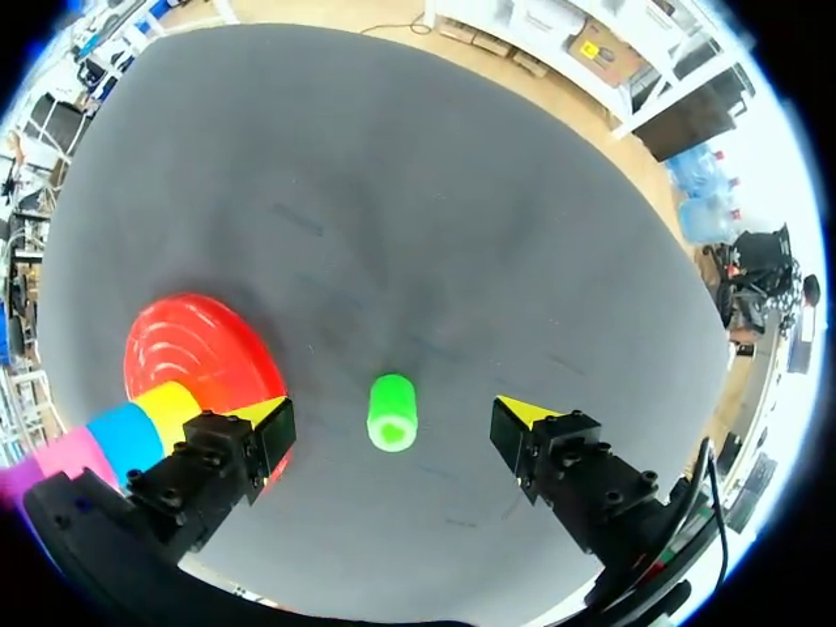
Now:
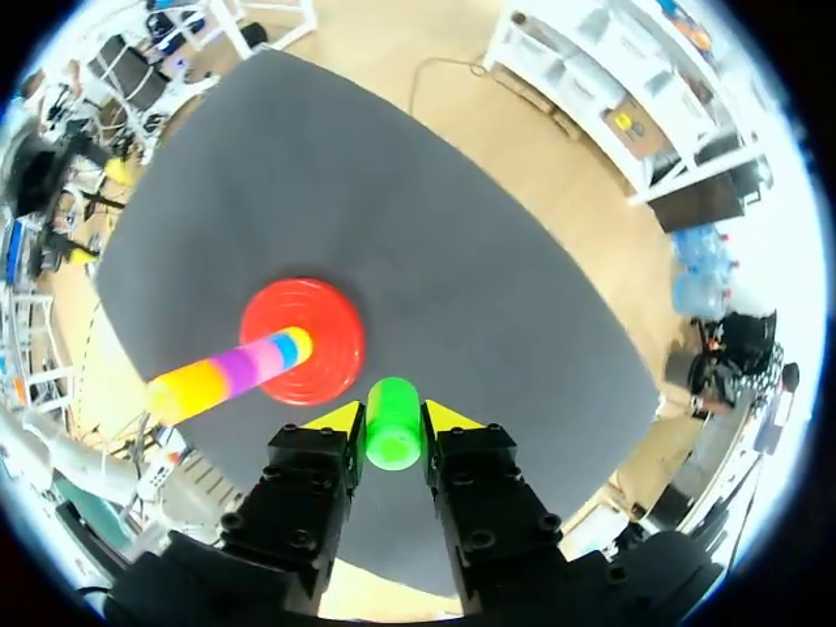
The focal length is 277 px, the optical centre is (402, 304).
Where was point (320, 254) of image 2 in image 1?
[189, 247]
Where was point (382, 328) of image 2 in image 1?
[304, 357]
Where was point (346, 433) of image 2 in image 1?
on the gripper
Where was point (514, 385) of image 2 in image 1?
[573, 404]
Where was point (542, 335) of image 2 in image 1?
[606, 303]
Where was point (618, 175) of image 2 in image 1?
[597, 108]
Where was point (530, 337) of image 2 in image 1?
[590, 312]
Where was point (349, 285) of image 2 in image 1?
[234, 288]
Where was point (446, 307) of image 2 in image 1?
[421, 289]
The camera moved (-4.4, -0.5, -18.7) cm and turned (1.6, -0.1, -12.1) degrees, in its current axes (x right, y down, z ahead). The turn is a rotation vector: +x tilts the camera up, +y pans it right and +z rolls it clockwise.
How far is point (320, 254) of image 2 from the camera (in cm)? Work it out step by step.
In image 1: (189, 247)
Lens distortion: too large to triangulate
Depth by eye ≈ 35.3 cm
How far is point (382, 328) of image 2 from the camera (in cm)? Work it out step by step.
In image 1: (304, 357)
Lens distortion: small
With the camera's turn undone = (304, 357) rotated by (-1.6, 0.1, 12.1) degrees = (294, 343)
Disparity in x = 294 − 382 = -88 px
Pixels from centre = 294 − 402 = -108 px
Depth = (focal length × move right − pixels from centre × move ahead) ÷ disparity = (277 × (-4.4) − (-108) × (-18.7)) ÷ (-88) = (-1218.8 − 2019.6) ÷ (-88) = -3238.4 ÷ (-88) = 36.8 cm
